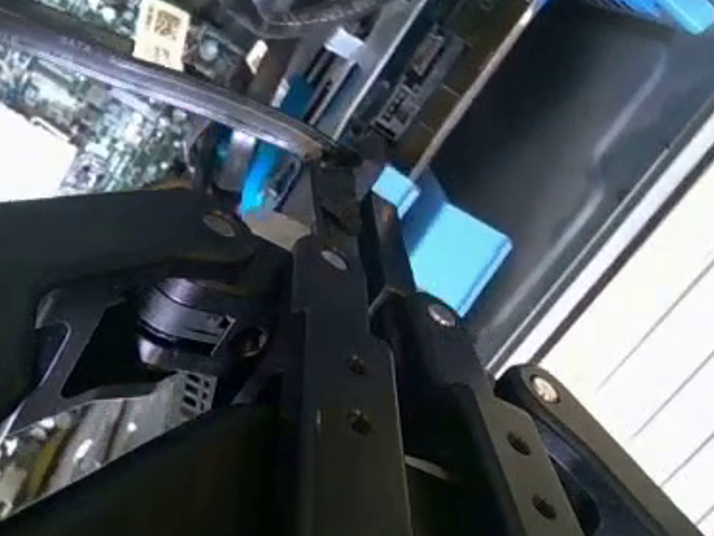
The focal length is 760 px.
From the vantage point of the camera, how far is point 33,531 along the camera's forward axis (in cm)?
6.2

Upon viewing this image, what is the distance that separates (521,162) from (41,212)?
190 mm

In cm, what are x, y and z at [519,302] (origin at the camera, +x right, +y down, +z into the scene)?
(4.4, 0.9, 21.2)

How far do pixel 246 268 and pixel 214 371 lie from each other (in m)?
0.016

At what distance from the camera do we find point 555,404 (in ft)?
0.375

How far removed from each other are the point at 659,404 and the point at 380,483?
0.386 metres

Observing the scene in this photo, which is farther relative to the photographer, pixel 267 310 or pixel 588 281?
pixel 588 281

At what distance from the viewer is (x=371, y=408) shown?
87 mm

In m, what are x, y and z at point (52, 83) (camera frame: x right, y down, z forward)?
(-0.122, -0.074, 0.296)

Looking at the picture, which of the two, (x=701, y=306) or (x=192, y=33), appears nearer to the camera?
(x=192, y=33)

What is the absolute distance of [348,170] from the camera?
0.506 ft

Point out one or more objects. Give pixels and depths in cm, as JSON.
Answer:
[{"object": "disk", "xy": [405, 79], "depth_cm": 18.3}]

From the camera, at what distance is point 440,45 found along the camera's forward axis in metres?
0.180

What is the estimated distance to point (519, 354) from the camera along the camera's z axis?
0.200 meters

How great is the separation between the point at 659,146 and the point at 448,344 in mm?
107

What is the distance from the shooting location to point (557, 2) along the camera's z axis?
0.294 metres

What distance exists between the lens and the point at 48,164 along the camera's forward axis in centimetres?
30.4
